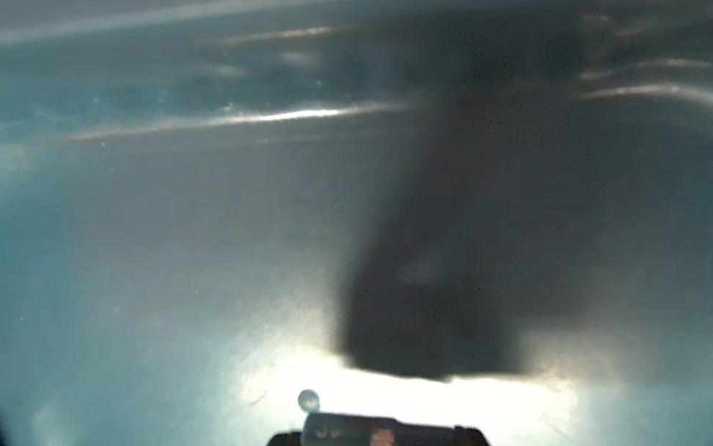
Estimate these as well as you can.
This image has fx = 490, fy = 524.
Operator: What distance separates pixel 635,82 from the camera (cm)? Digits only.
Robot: 8.6
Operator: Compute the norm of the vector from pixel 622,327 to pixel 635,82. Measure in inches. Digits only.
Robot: 1.8
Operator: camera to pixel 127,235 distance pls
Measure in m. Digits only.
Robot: 0.119
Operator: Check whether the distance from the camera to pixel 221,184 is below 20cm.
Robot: yes
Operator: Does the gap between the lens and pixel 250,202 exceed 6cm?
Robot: yes
